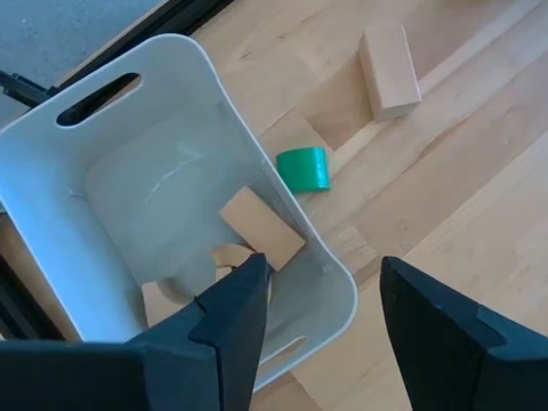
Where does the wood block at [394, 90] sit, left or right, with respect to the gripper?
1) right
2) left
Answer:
1) right
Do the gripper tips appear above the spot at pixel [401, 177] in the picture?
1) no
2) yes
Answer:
1) no
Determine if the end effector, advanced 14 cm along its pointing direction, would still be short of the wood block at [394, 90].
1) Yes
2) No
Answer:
1) Yes
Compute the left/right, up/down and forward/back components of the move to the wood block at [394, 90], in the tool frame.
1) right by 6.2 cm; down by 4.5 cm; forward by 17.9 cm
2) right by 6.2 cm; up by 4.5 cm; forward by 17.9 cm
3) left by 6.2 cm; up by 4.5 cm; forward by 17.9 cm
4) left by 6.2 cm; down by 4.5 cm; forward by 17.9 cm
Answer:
2) right by 6.2 cm; up by 4.5 cm; forward by 17.9 cm
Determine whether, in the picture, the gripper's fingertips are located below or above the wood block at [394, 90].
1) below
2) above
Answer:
1) below
